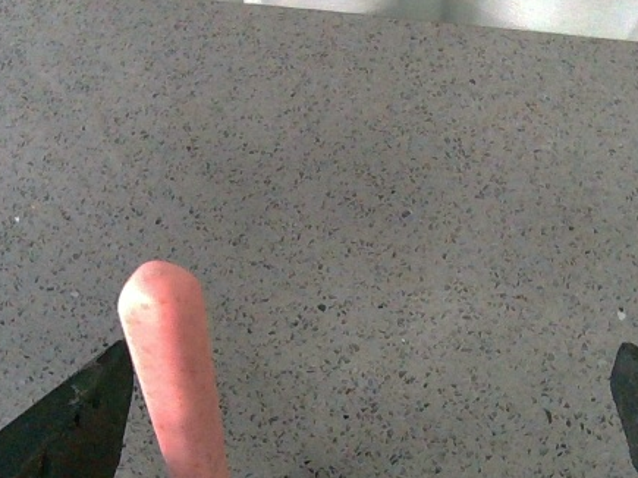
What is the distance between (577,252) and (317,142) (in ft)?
0.457

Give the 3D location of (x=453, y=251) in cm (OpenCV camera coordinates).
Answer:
(6.4, 0.6, 28.0)

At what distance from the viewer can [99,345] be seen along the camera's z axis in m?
0.278

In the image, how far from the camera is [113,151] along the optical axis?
31.9 cm

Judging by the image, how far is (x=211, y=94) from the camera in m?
0.327

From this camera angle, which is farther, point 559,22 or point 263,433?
point 559,22

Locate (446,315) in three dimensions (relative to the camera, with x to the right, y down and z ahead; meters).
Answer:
(0.058, 0.035, 0.269)

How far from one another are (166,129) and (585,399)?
24.7cm

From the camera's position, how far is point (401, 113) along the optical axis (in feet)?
1.021

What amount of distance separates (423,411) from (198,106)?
20.0 centimetres

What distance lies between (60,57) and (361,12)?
183 mm

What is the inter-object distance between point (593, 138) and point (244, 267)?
0.188 meters

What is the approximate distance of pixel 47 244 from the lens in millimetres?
301

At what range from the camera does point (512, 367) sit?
25.8 centimetres

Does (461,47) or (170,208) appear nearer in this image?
(170,208)

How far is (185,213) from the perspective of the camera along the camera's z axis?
30.1 cm

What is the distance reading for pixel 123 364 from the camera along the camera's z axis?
0.096 meters

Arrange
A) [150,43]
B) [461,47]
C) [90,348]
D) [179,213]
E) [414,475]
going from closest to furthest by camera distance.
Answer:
1. [414,475]
2. [90,348]
3. [179,213]
4. [461,47]
5. [150,43]

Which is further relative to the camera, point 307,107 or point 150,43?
point 150,43

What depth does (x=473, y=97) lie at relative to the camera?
1.021ft

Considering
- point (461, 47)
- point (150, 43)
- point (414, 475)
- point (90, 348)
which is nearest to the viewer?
point (414, 475)

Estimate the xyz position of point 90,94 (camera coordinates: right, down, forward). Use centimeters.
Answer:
(-13.3, -8.4, 33.5)

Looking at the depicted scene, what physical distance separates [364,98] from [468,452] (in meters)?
0.184
